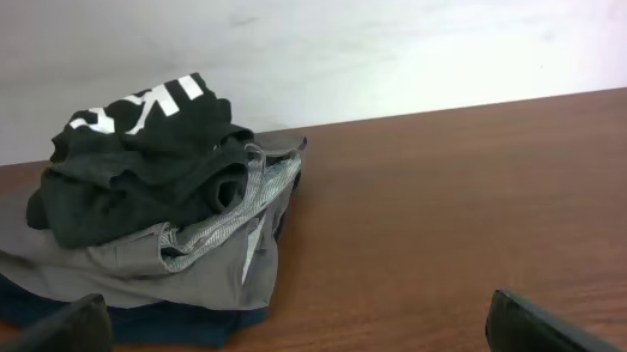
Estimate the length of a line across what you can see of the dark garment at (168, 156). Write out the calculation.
Physical size ≈ 18.8 cm
Edge pixels: (28, 202), (248, 130)
Size in pixels = sqrt((248 - 28)^2 + (202 - 130)^2) = 231 px
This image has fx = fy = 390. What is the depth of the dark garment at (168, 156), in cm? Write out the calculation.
Depth = focal length * physical size / size in pixels = 390 * 18.8 / 231 = 31.7 cm
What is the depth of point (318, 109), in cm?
61.8
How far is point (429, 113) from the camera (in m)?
0.62
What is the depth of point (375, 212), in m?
0.41
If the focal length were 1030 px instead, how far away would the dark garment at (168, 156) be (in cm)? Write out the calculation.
Depth = focal length * physical size / size in pixels = 1030 * 18.8 / 231 = 83.8 cm
